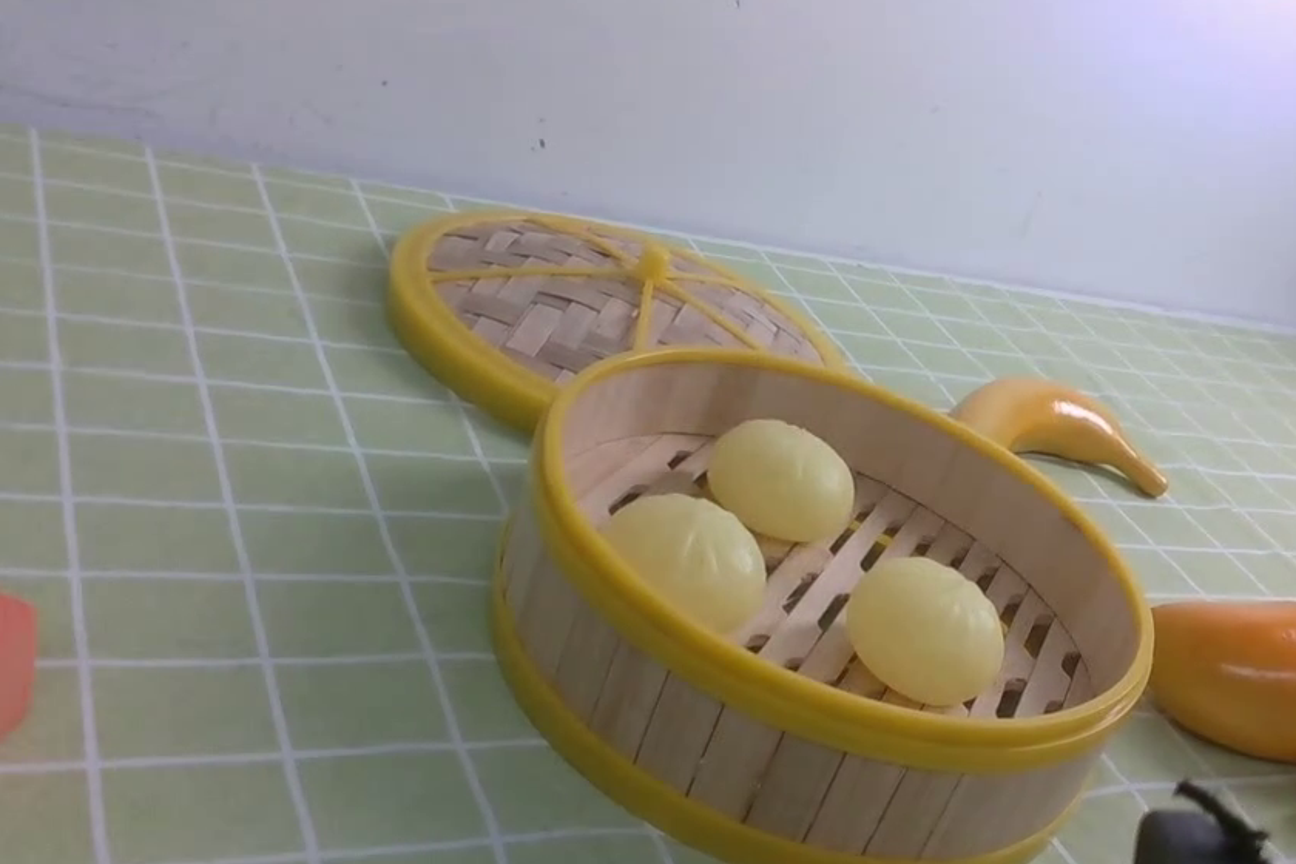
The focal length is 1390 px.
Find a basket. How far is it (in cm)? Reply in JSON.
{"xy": [762, 693], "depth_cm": 37.3}
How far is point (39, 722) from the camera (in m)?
0.354
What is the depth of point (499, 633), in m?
0.437
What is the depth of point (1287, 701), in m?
0.526
